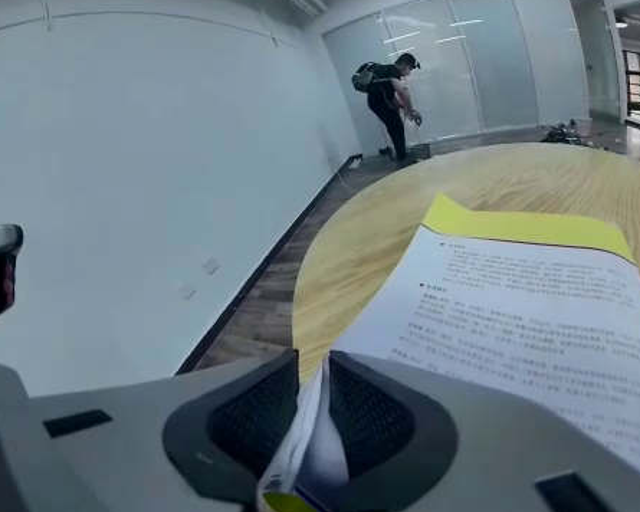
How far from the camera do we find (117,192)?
813mm

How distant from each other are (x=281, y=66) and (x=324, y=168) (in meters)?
1.44

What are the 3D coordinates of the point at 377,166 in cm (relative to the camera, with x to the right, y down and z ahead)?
(89.6, -137.8, 315.0)

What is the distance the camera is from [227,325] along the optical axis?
1.37 m

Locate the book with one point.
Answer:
[521,307]

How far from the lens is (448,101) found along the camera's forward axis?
282.8 cm

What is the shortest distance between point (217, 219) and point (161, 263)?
1.625ft

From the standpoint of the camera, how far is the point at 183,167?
1148 millimetres

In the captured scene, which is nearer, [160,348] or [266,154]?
[160,348]

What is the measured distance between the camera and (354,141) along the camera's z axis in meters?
3.75

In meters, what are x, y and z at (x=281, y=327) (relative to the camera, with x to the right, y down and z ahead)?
(-0.219, 0.409, 1.202)

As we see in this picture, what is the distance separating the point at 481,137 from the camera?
109.93 inches

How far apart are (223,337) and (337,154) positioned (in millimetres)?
3155

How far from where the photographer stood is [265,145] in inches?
72.63

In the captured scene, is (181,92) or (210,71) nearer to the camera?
(181,92)

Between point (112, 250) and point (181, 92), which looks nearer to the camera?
point (112, 250)

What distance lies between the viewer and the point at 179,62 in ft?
3.35

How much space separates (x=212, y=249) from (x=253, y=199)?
589 mm
